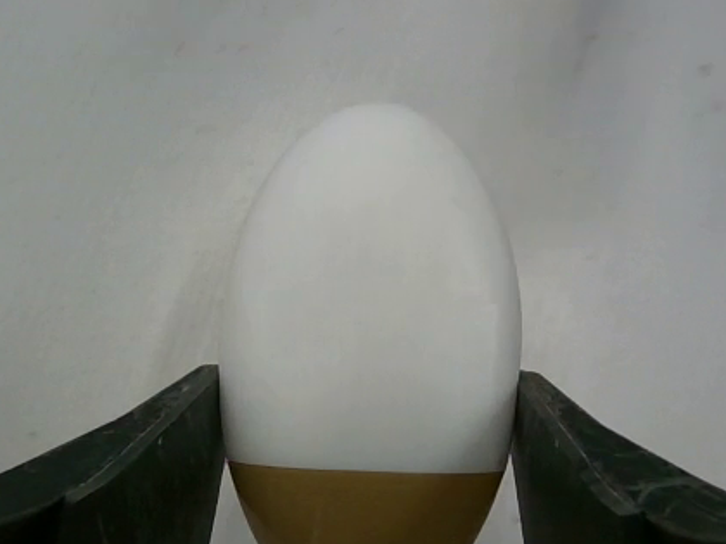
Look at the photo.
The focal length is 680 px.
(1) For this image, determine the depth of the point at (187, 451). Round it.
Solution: 12 centimeters
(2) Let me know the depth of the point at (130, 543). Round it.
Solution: 9 centimeters
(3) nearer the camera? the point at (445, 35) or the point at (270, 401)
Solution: the point at (270, 401)
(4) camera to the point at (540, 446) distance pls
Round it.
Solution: 11 centimeters
